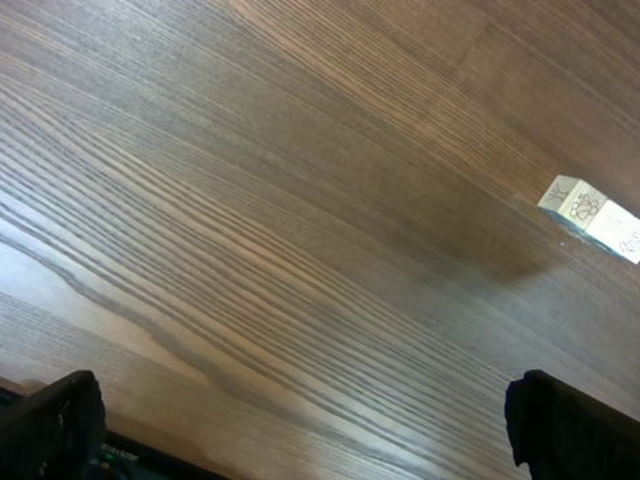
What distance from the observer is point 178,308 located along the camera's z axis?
1.158 feet

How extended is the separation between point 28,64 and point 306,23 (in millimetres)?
195

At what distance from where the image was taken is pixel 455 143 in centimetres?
34.3

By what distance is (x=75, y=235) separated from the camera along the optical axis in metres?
0.328

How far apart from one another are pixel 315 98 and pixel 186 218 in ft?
0.441

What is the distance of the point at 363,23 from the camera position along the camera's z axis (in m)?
0.312

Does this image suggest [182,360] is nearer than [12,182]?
No

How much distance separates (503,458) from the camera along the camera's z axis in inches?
17.00

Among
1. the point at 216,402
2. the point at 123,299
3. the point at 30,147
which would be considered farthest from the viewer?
the point at 216,402

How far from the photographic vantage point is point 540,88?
0.339m

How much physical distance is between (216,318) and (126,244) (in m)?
0.093

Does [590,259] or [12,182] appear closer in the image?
[12,182]

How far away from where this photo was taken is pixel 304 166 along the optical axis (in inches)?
13.17

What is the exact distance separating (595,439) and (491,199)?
30.9 centimetres

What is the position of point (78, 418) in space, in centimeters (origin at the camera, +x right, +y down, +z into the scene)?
(-4.9, 3.6, 8.5)

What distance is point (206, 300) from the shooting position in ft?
1.162

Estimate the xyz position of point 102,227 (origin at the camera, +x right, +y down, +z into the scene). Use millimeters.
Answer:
(-168, -10, 329)

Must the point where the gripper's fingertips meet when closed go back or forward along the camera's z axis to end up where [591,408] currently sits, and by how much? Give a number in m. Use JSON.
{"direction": "back", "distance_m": 0.020}

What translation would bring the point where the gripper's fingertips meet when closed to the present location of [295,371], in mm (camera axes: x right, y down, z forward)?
(-19, 82, 285)

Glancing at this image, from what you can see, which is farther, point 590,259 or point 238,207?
point 590,259

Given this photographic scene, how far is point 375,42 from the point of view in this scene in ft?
1.039

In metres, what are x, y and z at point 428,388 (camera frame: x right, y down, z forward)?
(0.100, 0.137, 0.400)

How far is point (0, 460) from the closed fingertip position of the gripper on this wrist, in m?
0.055

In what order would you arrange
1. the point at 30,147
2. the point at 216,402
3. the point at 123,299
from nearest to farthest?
the point at 30,147 < the point at 123,299 < the point at 216,402

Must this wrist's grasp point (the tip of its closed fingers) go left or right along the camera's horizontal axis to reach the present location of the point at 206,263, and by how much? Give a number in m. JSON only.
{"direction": "left", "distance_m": 0.089}

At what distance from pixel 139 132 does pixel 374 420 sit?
320mm

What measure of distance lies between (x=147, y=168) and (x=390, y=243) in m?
0.199
